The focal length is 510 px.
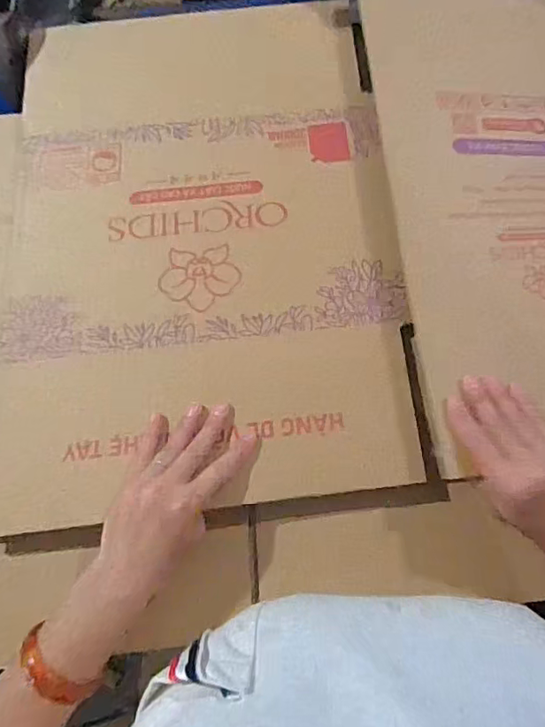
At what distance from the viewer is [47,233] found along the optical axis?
538 millimetres

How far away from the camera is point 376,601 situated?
319 mm

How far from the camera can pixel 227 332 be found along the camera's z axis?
0.48m

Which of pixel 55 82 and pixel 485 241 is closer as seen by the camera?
pixel 485 241

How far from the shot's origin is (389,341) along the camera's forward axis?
1.484ft

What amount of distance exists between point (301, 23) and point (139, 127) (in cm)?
21.6

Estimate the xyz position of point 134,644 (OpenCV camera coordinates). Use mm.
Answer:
(-97, 202, 422)

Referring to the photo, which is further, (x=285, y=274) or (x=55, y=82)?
(x=55, y=82)

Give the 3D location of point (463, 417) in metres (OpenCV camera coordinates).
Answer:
(0.151, 0.040, 0.389)

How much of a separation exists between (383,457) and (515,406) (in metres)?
0.12

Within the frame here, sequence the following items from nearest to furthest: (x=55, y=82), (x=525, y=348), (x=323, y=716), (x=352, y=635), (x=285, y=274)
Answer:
(x=323, y=716), (x=352, y=635), (x=525, y=348), (x=285, y=274), (x=55, y=82)

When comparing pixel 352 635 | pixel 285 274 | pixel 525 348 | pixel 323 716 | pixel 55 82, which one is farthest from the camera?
pixel 55 82

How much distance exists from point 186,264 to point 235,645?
325mm

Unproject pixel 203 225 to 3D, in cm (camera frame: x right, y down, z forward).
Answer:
(-6.5, -14.2, 50.6)

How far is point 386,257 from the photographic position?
1.559 ft

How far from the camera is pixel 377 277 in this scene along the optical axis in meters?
0.47

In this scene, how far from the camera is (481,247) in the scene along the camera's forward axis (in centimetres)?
44.5

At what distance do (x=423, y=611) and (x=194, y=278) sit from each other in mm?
337

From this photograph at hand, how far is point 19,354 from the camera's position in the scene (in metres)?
0.50

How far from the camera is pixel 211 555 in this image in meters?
0.44

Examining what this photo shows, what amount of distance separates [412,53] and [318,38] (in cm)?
11.2

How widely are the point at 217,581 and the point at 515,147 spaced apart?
488 millimetres

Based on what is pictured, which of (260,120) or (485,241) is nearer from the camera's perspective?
(485,241)
